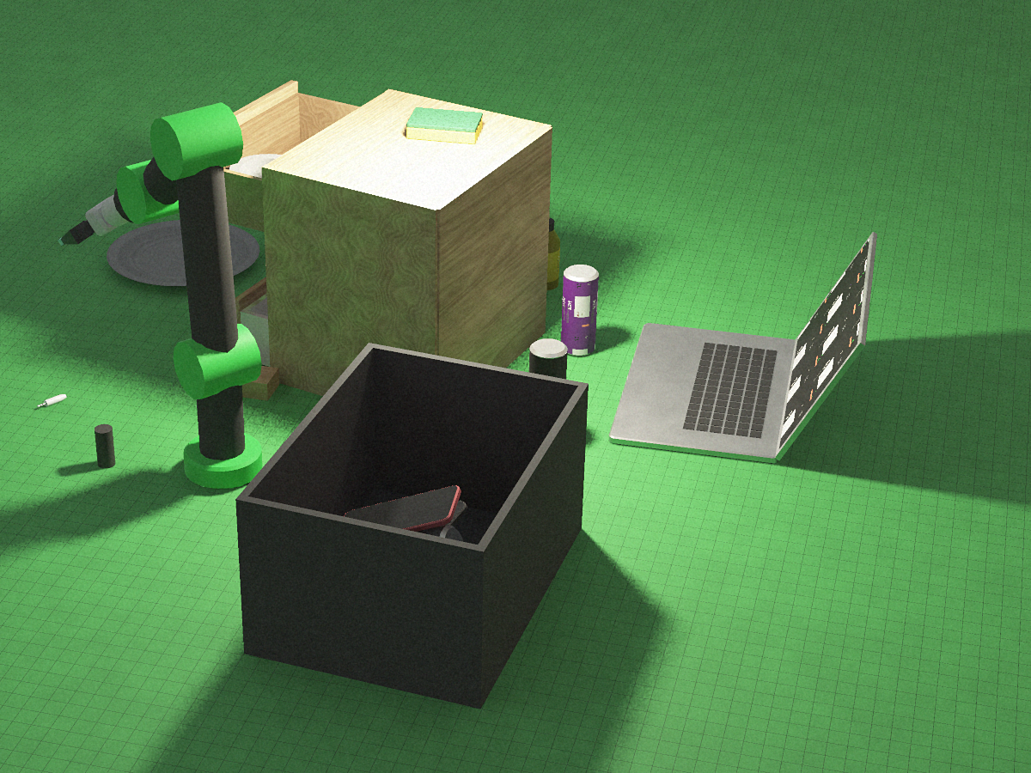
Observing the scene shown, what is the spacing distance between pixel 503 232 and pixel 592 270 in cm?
18.5

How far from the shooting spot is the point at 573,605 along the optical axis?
2.496 meters

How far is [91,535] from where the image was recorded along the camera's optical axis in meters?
2.606

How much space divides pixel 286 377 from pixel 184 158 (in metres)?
0.550

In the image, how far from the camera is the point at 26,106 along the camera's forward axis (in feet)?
12.697

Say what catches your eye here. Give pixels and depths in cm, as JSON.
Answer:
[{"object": "laptop", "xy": [742, 378], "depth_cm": 298.1}, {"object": "phone", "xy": [412, 510], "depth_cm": 237.0}]

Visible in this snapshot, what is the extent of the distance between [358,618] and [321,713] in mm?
116

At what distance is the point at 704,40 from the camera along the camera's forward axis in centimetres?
427.5

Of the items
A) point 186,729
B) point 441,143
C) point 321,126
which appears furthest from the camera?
point 321,126

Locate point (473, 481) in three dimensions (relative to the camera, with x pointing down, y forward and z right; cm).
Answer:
(12.6, 265.5, -5.5)

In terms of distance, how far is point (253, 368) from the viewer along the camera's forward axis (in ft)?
8.716

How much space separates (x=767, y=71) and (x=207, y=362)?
6.142 ft

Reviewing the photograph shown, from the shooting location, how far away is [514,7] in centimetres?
443.3

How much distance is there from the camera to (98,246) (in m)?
3.346

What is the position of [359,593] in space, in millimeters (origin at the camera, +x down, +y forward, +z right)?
(237, 2294, -178)

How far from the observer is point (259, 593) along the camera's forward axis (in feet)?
7.689

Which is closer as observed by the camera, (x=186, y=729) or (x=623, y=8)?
(x=186, y=729)

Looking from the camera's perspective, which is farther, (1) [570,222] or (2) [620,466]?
(1) [570,222]
